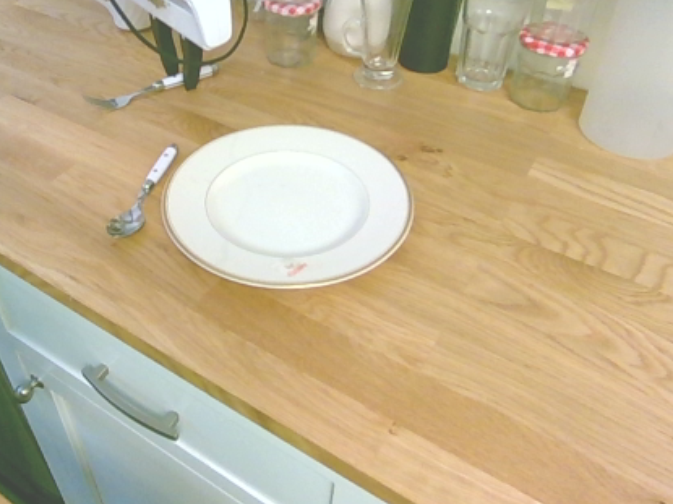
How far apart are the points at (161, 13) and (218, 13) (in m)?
0.106
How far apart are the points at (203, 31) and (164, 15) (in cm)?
9.2
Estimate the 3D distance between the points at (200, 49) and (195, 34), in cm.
5.5
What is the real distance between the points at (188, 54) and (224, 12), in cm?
9.6
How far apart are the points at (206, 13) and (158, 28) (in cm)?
14.7
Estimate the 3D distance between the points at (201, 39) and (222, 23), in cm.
3.1
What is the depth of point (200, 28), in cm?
73.0
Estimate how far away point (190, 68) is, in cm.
82.3
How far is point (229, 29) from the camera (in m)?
0.749
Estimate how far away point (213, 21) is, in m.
0.729
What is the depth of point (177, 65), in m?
0.894
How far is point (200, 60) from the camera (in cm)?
82.3
